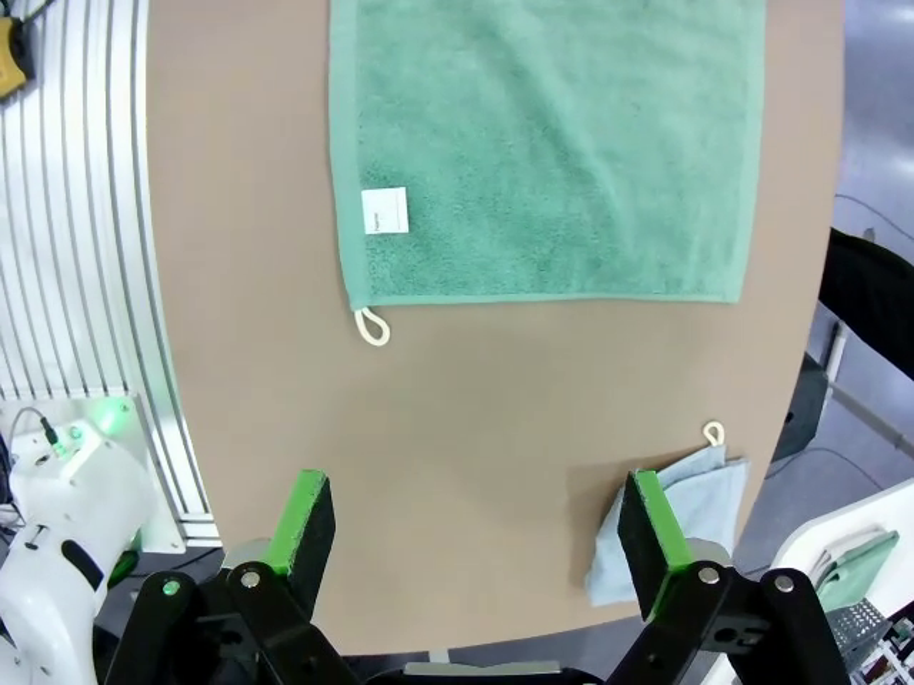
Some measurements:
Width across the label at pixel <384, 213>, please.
~3.0 cm
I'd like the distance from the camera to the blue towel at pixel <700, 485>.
~48.8 cm
